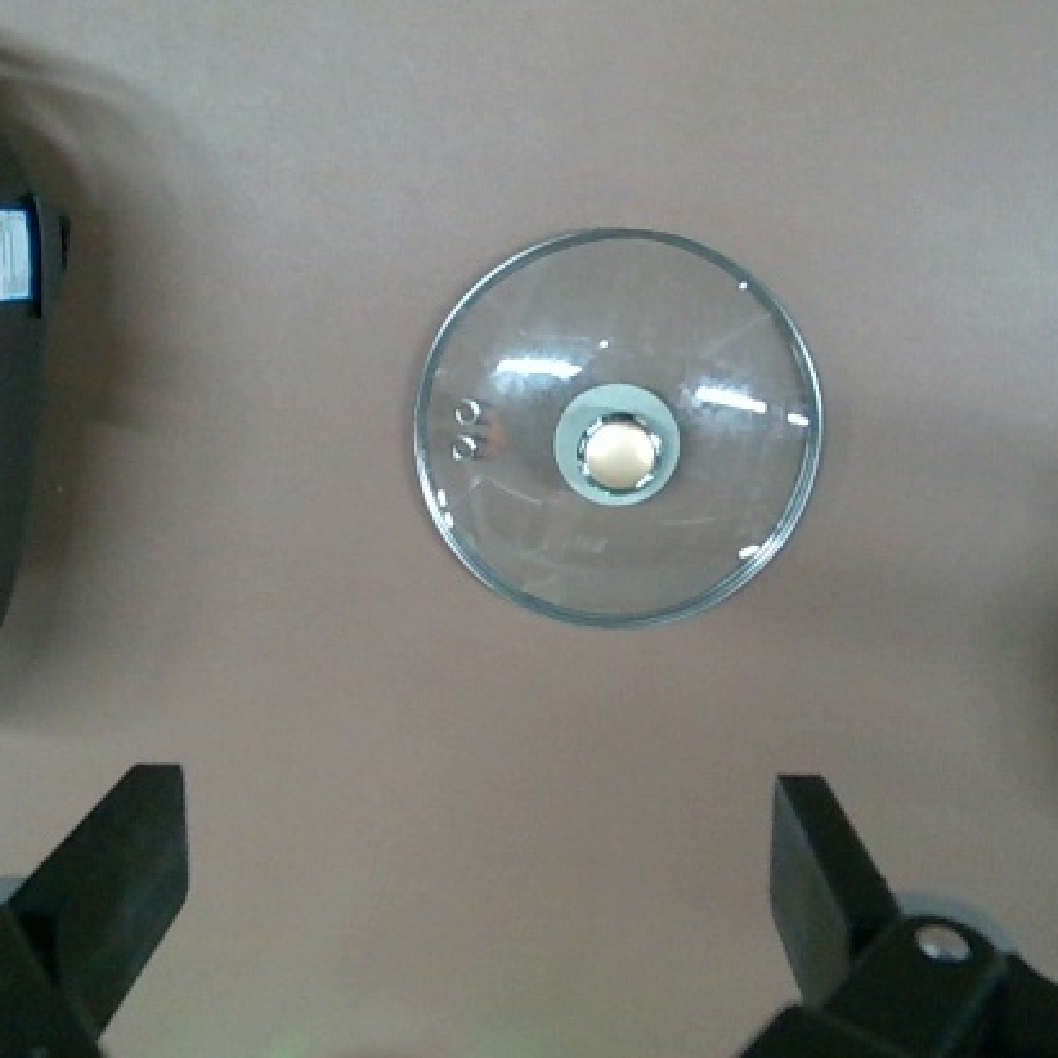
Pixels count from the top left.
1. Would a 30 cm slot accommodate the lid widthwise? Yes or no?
Yes
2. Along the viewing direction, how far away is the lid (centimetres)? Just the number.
60.7
